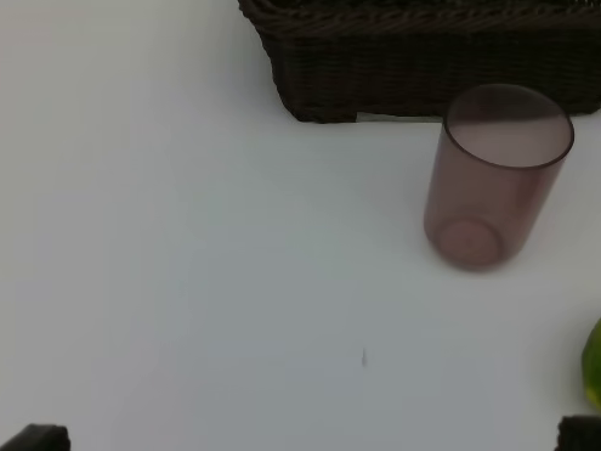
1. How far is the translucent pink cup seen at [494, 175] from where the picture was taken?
About 372 mm.
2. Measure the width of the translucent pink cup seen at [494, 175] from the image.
About 63 mm.
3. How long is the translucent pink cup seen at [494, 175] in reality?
About 108 mm.
